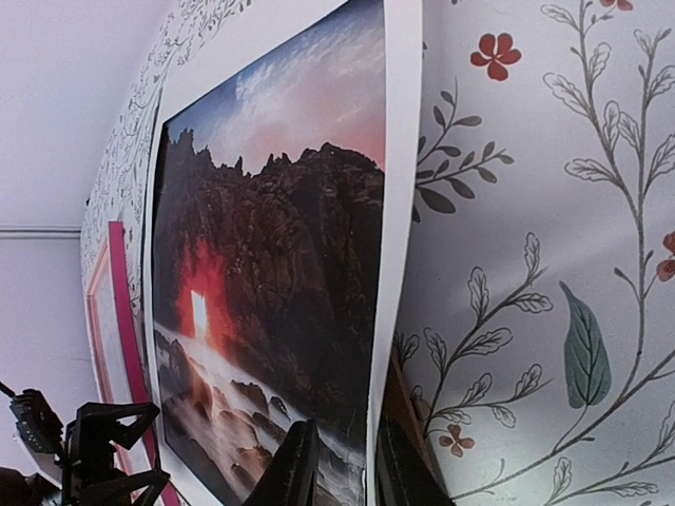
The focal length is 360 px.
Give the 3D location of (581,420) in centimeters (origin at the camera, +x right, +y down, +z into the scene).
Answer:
(6.7, 4.7, 7.6)

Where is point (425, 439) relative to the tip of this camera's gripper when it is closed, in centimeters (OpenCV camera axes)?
(2.8, 1.3, 1.7)

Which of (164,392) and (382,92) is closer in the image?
(382,92)

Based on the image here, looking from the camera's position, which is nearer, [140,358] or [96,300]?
[140,358]

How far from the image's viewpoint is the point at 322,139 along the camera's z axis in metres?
0.14

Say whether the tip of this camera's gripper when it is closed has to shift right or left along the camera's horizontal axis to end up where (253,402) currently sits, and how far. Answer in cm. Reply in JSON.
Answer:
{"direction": "left", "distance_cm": 4.7}

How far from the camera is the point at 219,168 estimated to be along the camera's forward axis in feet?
0.66

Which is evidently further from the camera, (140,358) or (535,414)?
(140,358)

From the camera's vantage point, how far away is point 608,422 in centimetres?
7.1

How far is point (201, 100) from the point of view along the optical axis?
22.7 cm

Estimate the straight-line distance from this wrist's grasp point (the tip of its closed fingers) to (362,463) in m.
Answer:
0.04

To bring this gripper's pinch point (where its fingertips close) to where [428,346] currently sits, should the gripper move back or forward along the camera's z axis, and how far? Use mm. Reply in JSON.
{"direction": "forward", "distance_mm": 18}

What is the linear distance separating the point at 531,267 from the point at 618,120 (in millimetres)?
48

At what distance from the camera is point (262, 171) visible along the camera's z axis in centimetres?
16.9

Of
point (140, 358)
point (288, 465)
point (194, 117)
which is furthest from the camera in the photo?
point (140, 358)

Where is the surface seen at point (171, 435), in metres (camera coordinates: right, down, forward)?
(-0.158, 0.174, 0.282)

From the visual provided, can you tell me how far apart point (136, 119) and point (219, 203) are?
28.3cm

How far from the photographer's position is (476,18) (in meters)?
0.10

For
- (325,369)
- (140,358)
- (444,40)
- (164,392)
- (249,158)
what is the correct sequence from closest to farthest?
(444,40) < (325,369) < (249,158) < (164,392) < (140,358)

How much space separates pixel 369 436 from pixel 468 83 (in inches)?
4.94

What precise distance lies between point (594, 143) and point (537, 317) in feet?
0.16

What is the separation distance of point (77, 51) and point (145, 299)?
355 millimetres

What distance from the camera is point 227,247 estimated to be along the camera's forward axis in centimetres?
19.1

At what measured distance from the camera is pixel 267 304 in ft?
0.54

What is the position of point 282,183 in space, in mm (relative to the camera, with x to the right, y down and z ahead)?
(-26, -30, 157)

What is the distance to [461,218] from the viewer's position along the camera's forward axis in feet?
0.34

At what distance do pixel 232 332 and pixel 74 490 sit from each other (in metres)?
0.23
